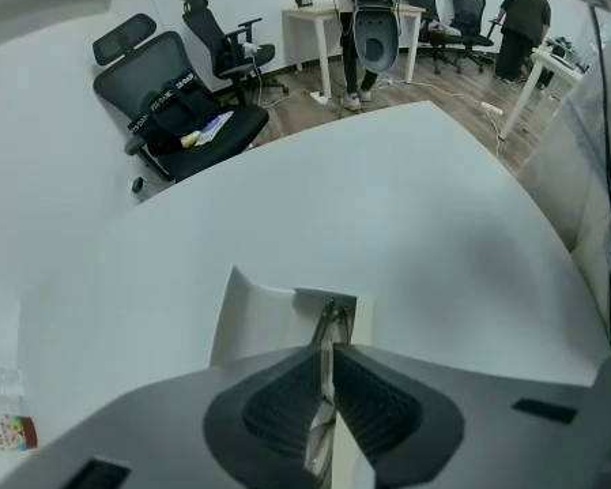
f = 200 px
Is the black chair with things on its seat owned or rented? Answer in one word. Unknown
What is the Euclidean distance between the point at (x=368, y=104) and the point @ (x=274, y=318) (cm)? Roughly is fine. 194
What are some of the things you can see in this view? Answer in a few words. Office chairs, tables, people, open box, gripper fingers
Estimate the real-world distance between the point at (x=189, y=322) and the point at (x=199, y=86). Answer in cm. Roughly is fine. 120
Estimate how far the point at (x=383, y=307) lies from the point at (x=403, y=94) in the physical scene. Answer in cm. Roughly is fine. 215
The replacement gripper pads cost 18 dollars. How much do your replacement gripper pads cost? The replacement gripper pads cost 18 dollars.
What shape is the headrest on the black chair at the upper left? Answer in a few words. A wide, rounded rectangle
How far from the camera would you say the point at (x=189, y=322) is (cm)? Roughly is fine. 18
